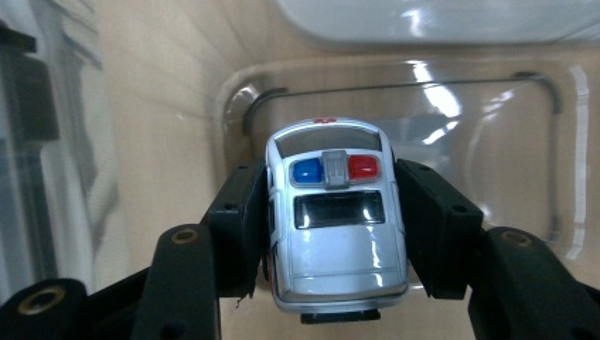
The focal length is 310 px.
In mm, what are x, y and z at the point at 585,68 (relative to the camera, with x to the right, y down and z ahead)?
(153, -54, 164)

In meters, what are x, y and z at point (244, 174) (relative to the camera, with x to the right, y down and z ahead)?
(-0.017, 0.002, 0.092)

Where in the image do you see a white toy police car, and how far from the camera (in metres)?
(337,213), 0.085 metres

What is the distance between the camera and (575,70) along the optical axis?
6.47 inches

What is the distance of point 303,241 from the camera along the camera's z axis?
0.270 ft

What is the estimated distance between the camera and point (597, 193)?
17.4 centimetres

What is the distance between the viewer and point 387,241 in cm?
8.2

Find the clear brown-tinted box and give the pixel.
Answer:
[396, 78]

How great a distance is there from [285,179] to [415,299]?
5.36 inches

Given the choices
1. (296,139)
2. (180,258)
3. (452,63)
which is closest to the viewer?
(180,258)

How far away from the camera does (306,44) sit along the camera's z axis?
6.27 inches

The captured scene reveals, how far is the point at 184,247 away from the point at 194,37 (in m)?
0.13

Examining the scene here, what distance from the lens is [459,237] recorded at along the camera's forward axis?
0.07 m

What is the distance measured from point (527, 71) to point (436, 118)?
0.177ft

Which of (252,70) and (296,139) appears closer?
(296,139)

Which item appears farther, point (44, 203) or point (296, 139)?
point (44, 203)

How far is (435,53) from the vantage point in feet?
0.53

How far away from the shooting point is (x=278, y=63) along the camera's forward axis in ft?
0.53

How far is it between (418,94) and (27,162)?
21.6 centimetres
